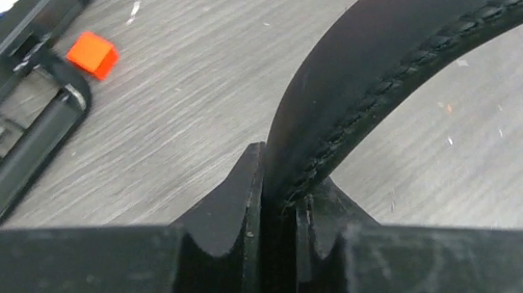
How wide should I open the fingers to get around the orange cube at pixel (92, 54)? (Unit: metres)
Roughly 0.03 m.
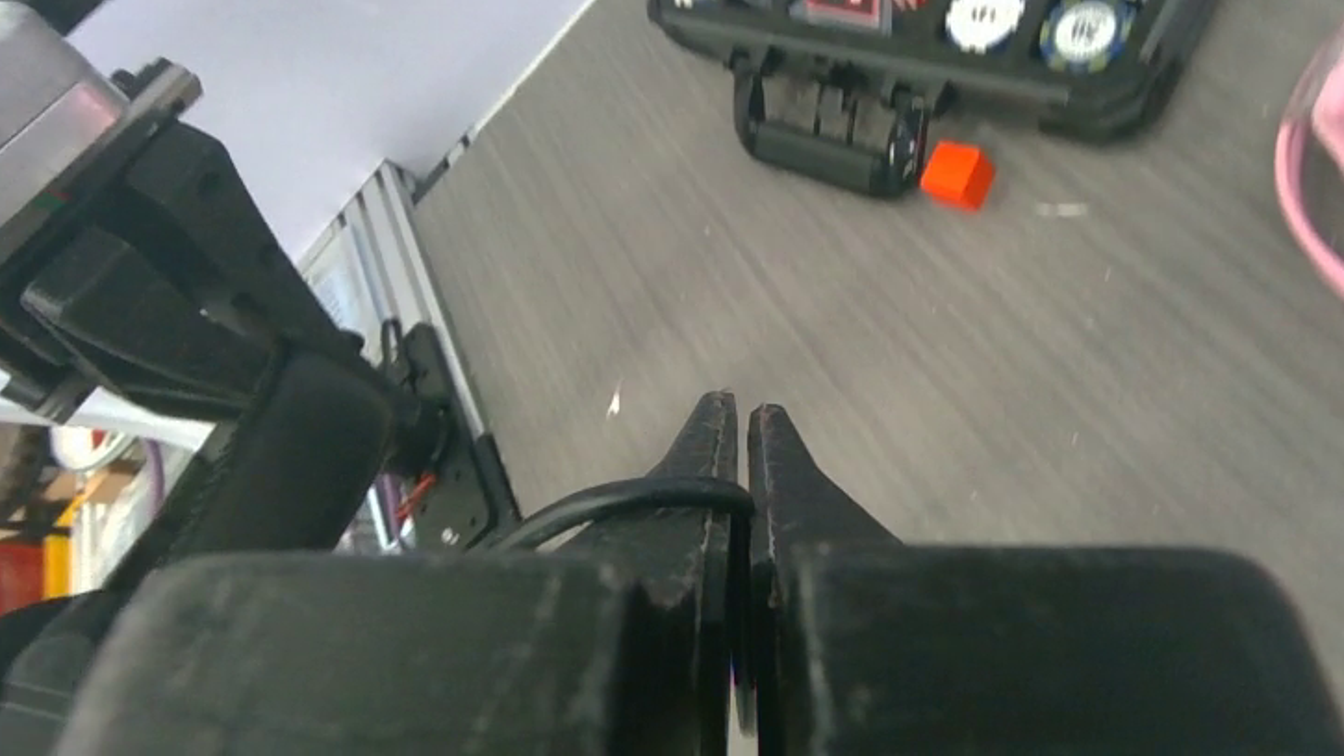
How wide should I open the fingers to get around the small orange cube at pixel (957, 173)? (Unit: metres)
Roughly 0.03 m.
